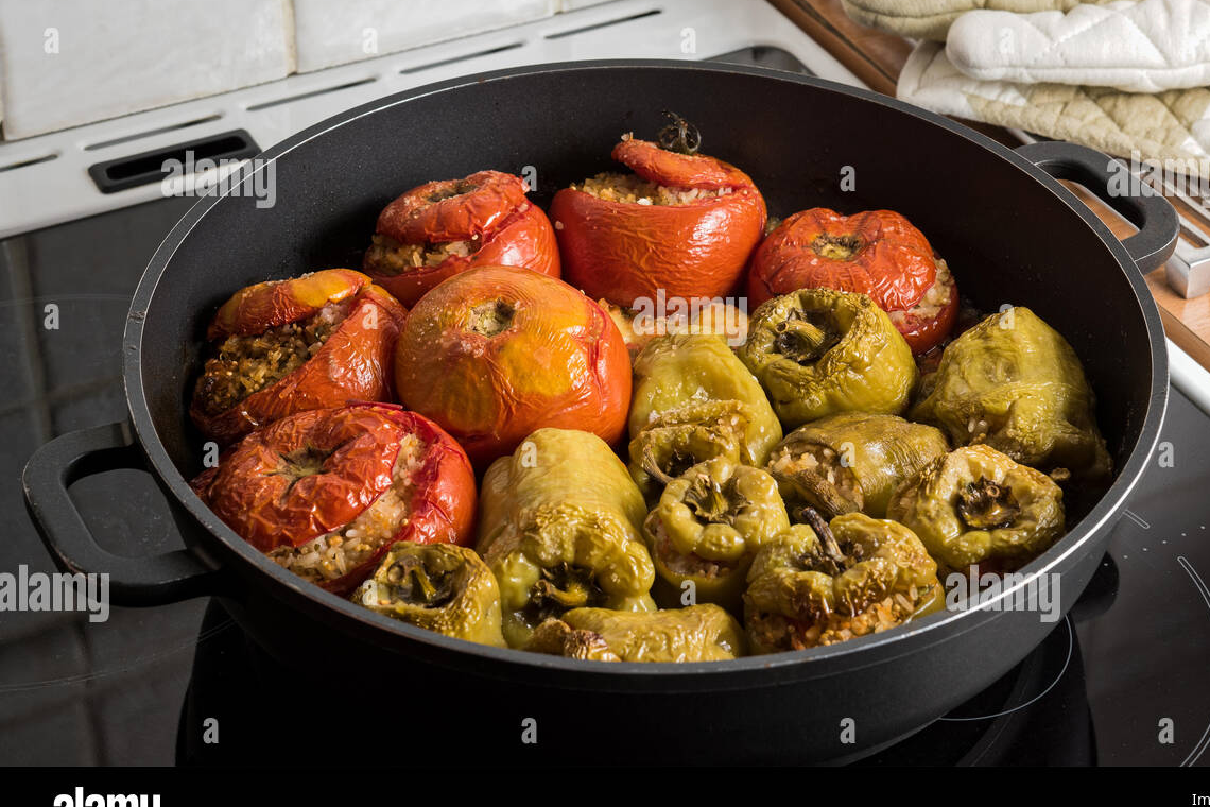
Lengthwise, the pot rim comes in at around 11 inches.
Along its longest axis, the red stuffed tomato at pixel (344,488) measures 3 inches.
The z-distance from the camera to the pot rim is 23 inches.
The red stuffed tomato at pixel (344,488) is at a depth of 26 inches.
